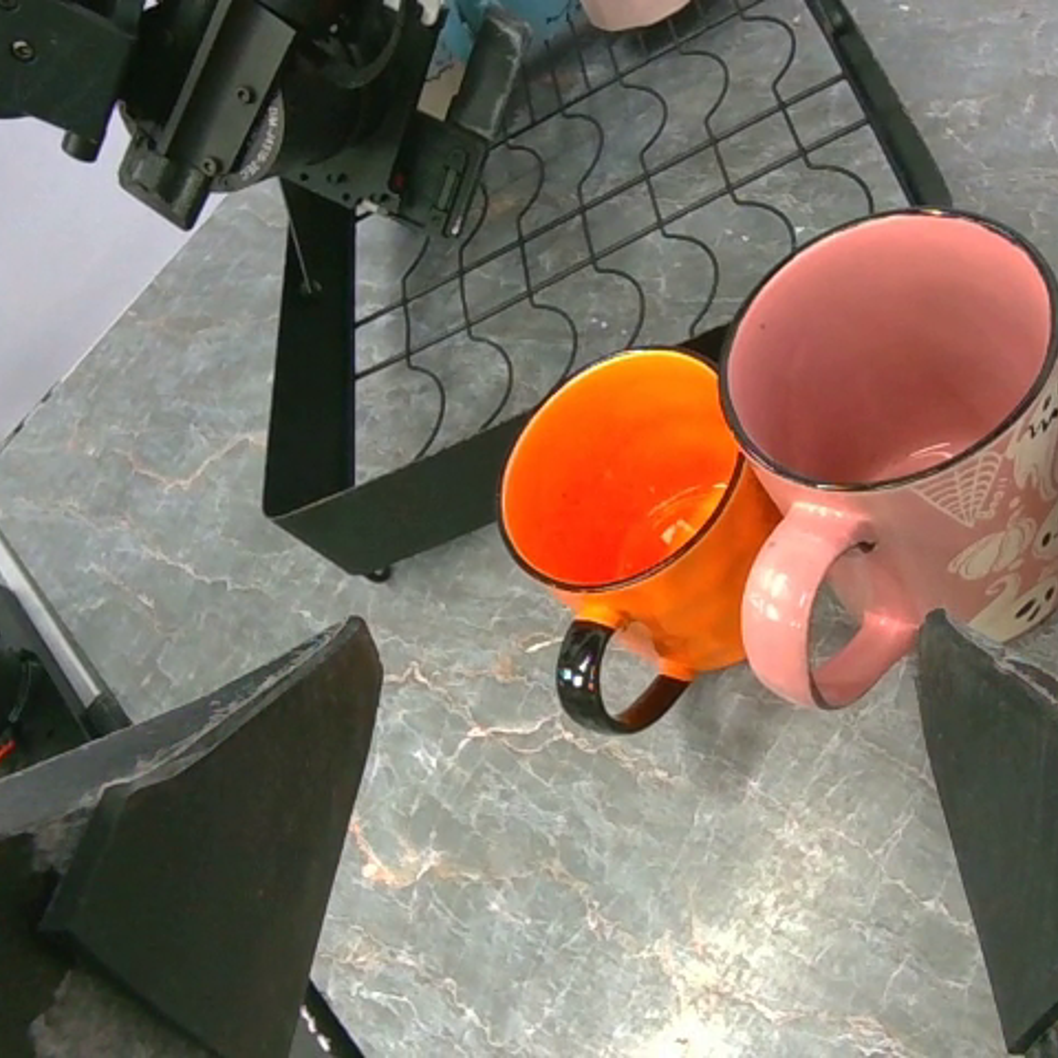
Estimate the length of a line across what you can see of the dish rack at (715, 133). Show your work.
Physical size: about 30.5 cm
Opposite edges: (271, 420), (882, 72)
Size in pixels = sqrt((882 - 271)^2 + (420 - 72)^2) = 703 px
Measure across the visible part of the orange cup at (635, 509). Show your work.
Physical size: about 11.2 cm
Opposite edges: (588, 368), (692, 677)
Size in pixels = sqrt((692 - 588)^2 + (677 - 368)^2) = 326 px
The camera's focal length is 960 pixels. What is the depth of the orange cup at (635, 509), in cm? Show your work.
Distance = focal length * physical size / size in pixels = 960 * 11.2 / 326 = 33.0 cm
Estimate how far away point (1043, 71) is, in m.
0.42
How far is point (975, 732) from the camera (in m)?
0.12
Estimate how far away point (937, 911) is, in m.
0.28
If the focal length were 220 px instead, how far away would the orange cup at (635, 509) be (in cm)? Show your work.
Distance = focal length * physical size / size in pixels = 220 * 11.2 / 326 = 7.6 cm
